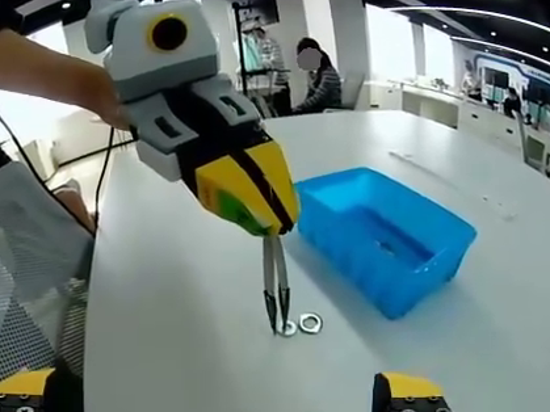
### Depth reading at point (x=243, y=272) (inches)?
Looks like 10 inches.

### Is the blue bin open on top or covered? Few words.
Open on top

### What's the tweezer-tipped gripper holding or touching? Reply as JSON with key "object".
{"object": "metal ring"}

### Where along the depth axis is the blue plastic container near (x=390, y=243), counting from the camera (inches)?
Somewhere near 11 inches.

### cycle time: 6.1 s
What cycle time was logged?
The logged cycle time was 6.1 s.

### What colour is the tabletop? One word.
White

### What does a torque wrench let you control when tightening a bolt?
The tightening torque

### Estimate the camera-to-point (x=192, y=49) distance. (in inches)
6 inches, roughly.

